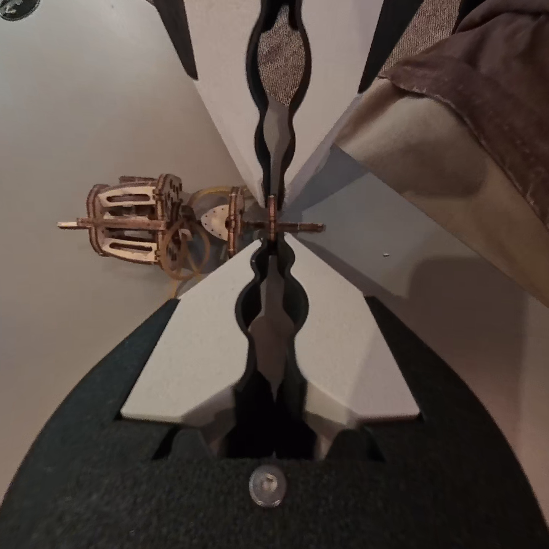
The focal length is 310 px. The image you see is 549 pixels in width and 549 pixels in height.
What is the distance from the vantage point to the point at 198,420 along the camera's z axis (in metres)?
0.065

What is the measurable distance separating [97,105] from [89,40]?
0.058m

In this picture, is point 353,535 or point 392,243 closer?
point 353,535

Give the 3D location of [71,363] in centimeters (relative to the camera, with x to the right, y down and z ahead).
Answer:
(-10.9, 4.7, 16.4)

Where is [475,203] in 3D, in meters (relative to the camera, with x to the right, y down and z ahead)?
(0.145, -0.051, 0.223)

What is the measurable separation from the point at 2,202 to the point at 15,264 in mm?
45

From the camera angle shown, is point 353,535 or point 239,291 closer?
point 353,535

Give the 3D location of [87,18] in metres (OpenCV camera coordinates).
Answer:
(-0.136, -0.185, 0.220)

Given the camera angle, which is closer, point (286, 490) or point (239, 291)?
point (286, 490)

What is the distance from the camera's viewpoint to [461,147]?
227 millimetres

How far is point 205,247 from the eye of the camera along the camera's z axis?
0.167 metres

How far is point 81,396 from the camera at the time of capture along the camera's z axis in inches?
2.65

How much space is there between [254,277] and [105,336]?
108 millimetres

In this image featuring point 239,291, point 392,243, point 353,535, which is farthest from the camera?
point 392,243

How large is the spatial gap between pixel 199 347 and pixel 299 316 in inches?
1.38

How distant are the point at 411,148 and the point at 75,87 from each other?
244 millimetres

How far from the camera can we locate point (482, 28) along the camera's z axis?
248mm

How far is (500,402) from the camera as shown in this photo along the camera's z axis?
0.453 ft

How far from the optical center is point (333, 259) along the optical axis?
161 millimetres

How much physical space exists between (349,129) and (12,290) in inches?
11.14

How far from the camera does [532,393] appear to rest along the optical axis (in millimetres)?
137

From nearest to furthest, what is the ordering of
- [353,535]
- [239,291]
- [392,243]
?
[353,535], [239,291], [392,243]

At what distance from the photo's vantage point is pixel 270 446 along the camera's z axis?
14.4 centimetres
